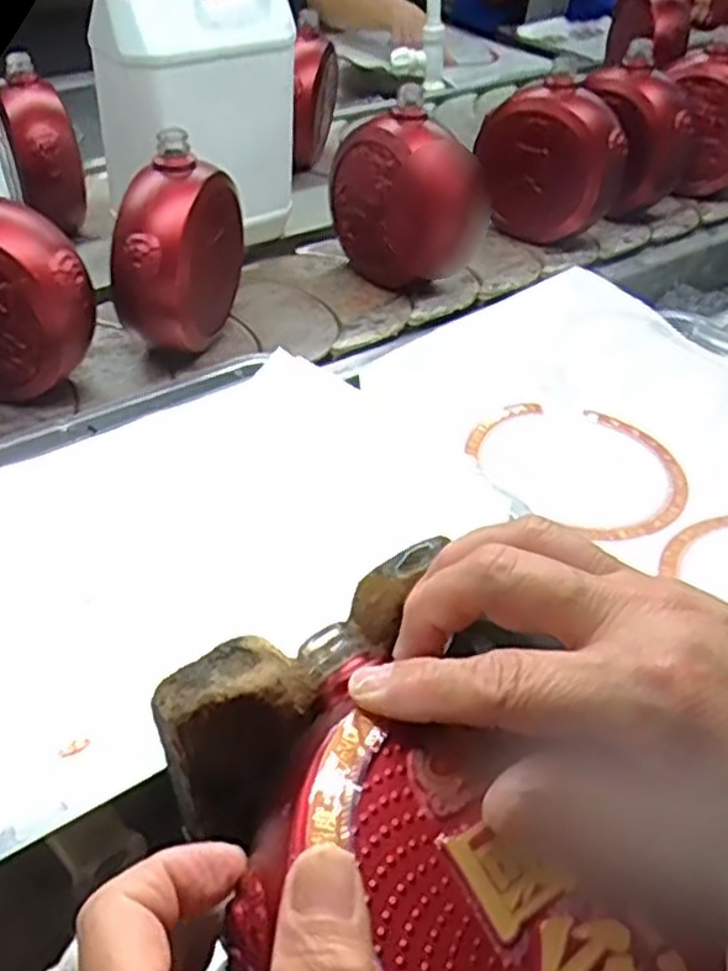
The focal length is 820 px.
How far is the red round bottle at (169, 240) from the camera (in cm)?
60.8
